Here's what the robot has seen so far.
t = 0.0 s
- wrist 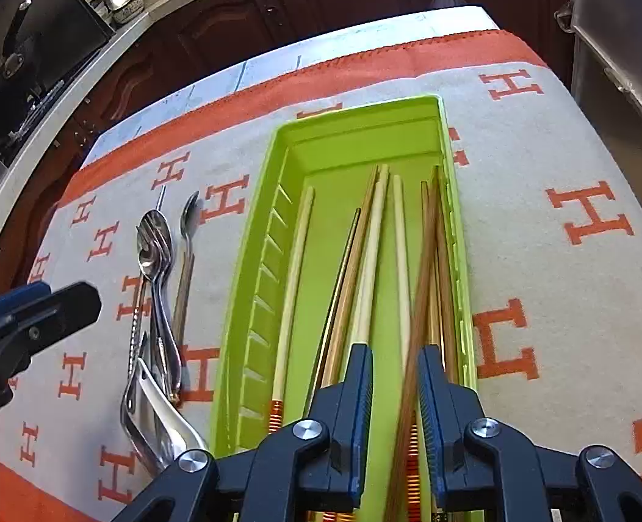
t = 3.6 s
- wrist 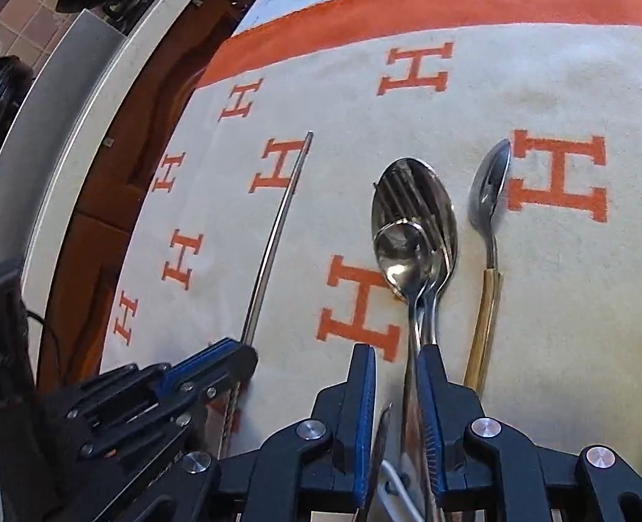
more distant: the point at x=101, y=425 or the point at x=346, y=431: The point at x=101, y=425.
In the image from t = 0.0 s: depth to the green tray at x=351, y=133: 252 mm.
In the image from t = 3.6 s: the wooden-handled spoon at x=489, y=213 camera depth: 151 mm.
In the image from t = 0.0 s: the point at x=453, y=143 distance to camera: 252 mm.
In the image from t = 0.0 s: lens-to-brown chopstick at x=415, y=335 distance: 183 mm.
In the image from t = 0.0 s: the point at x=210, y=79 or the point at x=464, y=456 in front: The point at x=464, y=456.
